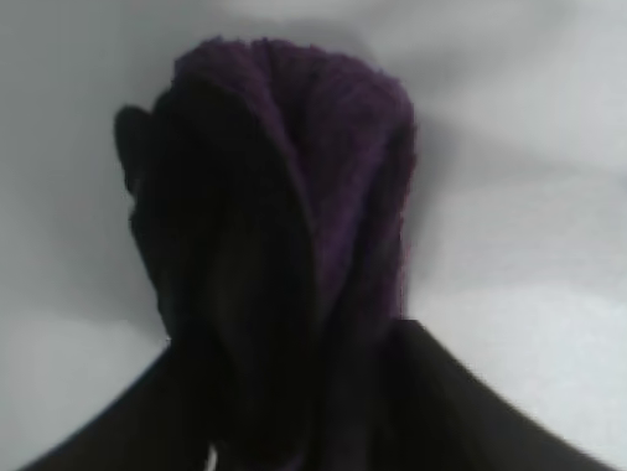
**What margin of depth does the point at column 528, row 239 have over the point at column 368, row 220? Reply in plain English.**
Relative to the point at column 368, row 220, the point at column 528, row 239 is further back by 25 millimeters.

